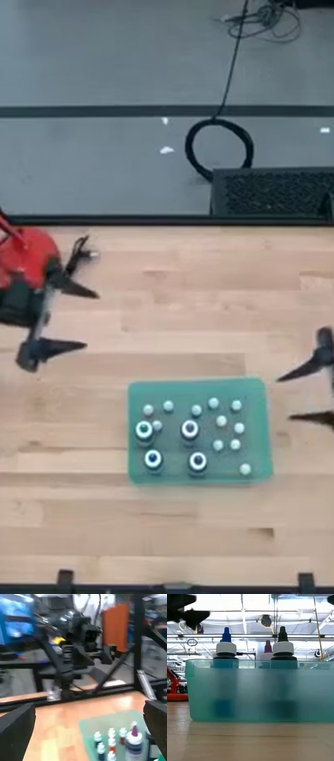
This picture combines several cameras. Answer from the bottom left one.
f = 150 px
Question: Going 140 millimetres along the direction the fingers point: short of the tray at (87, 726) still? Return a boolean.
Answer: true

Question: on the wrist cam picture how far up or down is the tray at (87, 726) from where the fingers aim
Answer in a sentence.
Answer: Shift 259 millimetres down to line up.

